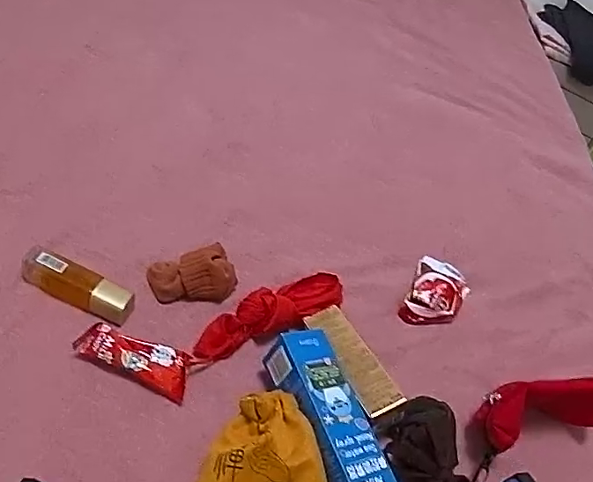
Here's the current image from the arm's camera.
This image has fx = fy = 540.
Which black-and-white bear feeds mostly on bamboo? The giant panda
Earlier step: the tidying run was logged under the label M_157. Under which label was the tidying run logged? The tidying run was logged under the label M_157.
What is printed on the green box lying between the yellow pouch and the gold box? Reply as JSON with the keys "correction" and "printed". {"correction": "The box is blue, not green.", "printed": "white lettering and a cartoon-like picture"}
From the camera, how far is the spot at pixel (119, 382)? 44.5 cm or so.
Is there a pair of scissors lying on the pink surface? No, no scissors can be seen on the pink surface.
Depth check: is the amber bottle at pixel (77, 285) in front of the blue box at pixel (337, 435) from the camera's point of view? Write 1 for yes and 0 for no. 0
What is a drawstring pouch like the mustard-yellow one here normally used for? It is normally used for holding and carrying small items.
